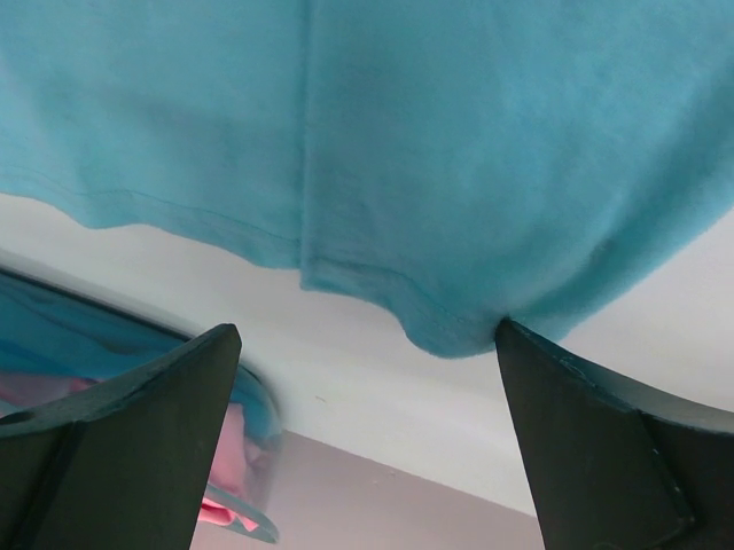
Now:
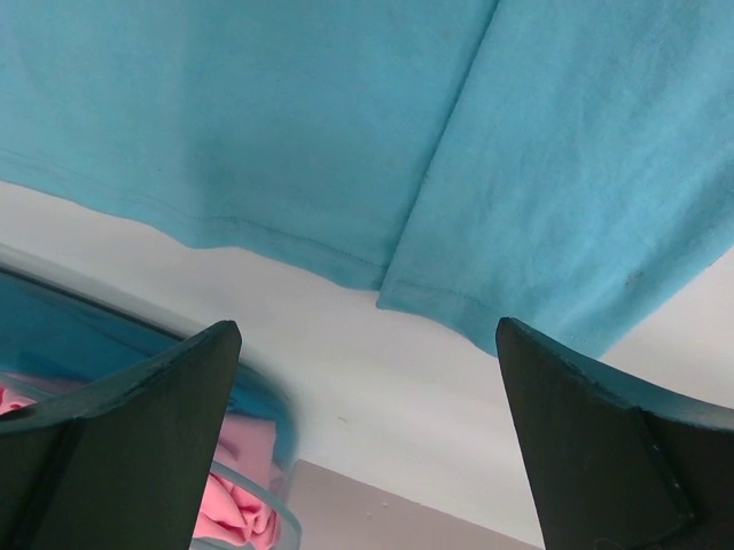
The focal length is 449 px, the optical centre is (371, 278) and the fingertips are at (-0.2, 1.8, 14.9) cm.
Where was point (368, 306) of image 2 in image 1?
[295, 286]
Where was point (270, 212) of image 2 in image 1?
[157, 181]
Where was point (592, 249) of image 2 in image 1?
[543, 210]
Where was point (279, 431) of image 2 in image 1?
[250, 413]
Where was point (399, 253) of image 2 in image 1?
[306, 224]
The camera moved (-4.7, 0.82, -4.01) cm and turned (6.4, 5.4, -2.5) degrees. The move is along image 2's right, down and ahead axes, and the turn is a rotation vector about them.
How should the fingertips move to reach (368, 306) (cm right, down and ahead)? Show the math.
Match in image 1: (295, 286)
Lens distortion: small
Corrected for the turn = (295, 286) rotated by (-6.4, -5.4, 2.5) degrees = (248, 333)
Disparity in x = 248 - 368 = -120 px
Pixels from centre = 248 - 371 = -123 px
Depth = (focal length · move right - pixels from centre · move ahead) / disparity = (449 · (-4.7) - (-123) · (-4.01)) / (-120) = (-2110.3 - 493.23) / (-120) = -2603.53 / (-120) = 21.7 cm
Right of the camera = (x - centre x) · depth / focal length = (368 - 371) · 21.7 / 449 = -0.1 cm
Down from the camera = (y - centre y) · depth / focal length = (306 - 278) · 21.7 / 449 = 1.4 cm
Offset = (right, down, depth) - fingertips = (-0.1, 1.4, 21.7) - (-0.2, 1.8, 14.9) = (0.1, -0.4, 6.8) cm
Would closing now pinch that exact spot? no
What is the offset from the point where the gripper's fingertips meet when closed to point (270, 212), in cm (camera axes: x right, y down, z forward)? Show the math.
Match in image 1: (157, 181)
Lens distortion: small
Corrected for the turn = (157, 181) rotated by (-6.4, -5.4, 2.5) degrees = (111, 219)
Disparity in x = 111 - 270 = -159 px
Pixels from centre = 111 - 371 = -260 px
Depth = (focal length · move right - pixels from centre · move ahead) / disparity = (449 · (-4.7) - (-260) · (-4.01)) / (-159) = (-2110.3 - 1042.6) / (-159) = -3152.9 / (-159) = 19.8 cm
Right of the camera = (x - centre x) · depth / focal length = (270 - 371) · 19.8 / 449 = -4.5 cm
Down from the camera = (y - centre y) · depth / focal length = (212 - 278) · 19.8 / 449 = -2.9 cm
Offset = (right, down, depth) - fingertips = (-4.5, -2.9, 19.8) - (-0.2, 1.8, 14.9) = (-4.3, -4.7, 4.9) cm
Would closing now pinch that exact spot? no
